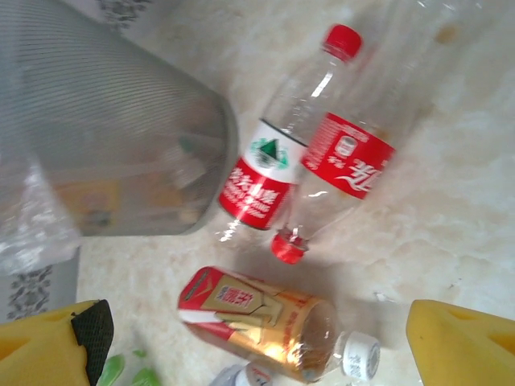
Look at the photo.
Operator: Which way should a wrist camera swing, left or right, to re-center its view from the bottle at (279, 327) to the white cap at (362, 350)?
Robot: right
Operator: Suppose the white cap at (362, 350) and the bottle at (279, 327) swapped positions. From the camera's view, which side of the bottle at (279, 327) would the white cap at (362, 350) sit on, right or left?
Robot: left
